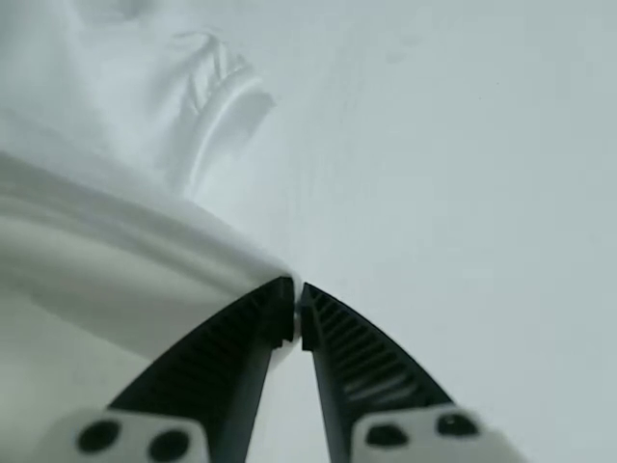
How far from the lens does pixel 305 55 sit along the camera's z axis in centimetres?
22.4

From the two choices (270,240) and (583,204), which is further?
(583,204)

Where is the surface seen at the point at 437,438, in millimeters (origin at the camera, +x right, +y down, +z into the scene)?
(20, 32, 66)

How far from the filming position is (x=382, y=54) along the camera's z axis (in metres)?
0.238

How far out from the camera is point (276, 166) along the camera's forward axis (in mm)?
215

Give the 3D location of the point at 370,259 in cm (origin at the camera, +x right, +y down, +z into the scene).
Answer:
(3.5, 1.8, 22.6)

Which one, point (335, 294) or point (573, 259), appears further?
point (573, 259)

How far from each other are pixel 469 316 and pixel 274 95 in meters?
0.158

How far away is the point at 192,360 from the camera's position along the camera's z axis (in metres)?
0.087

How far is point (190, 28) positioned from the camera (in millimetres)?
206

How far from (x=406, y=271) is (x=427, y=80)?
0.352 feet

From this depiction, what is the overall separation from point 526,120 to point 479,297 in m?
0.112

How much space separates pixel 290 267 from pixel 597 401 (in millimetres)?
210

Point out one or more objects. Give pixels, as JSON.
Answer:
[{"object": "white shirt", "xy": [117, 242]}]

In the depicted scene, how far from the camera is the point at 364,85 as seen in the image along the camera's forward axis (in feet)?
0.765

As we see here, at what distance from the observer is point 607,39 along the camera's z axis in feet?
0.960

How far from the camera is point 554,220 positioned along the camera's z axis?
0.871ft
